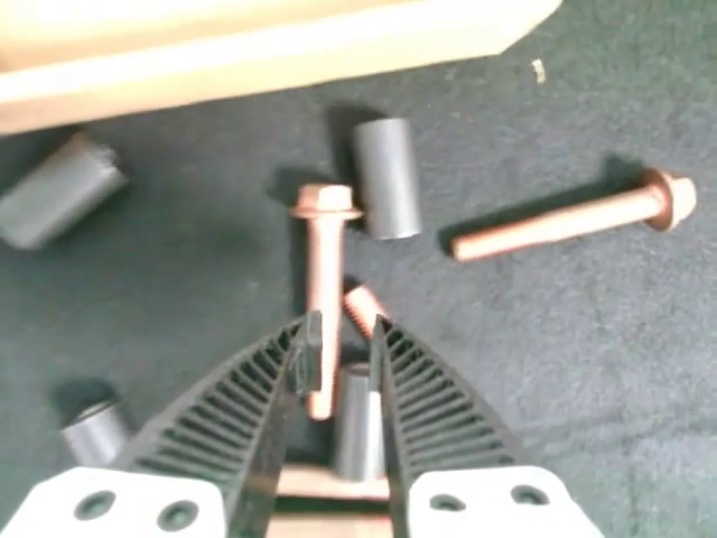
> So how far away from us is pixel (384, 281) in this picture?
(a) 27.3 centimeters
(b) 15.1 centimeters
(b)
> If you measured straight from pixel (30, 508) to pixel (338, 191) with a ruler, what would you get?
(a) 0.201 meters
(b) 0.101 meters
(b)
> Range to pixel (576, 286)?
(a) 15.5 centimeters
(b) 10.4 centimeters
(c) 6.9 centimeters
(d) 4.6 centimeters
(a)
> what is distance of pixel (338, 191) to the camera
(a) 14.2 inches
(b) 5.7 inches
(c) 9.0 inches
(b)
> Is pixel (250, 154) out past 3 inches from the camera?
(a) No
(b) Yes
(b)
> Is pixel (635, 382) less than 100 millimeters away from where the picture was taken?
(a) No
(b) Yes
(a)
